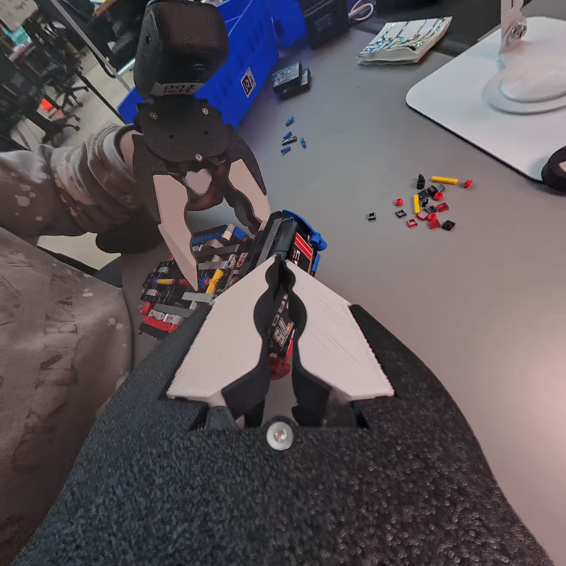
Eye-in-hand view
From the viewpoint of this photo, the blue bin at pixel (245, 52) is 41.8 cm away.
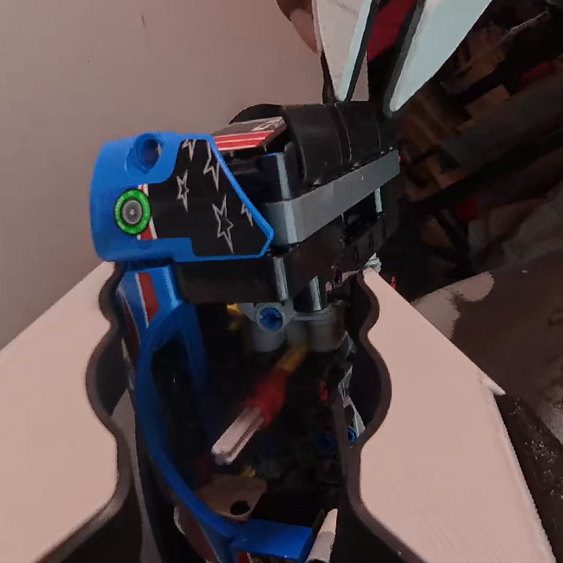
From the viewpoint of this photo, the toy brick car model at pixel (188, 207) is 9.9 cm away.
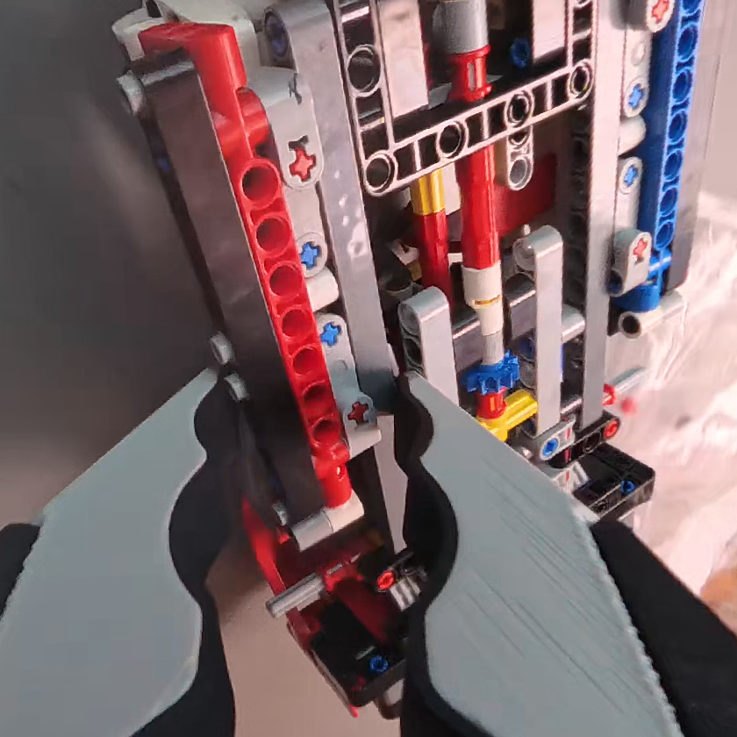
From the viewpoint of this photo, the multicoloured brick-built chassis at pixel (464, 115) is 12.6 cm away.
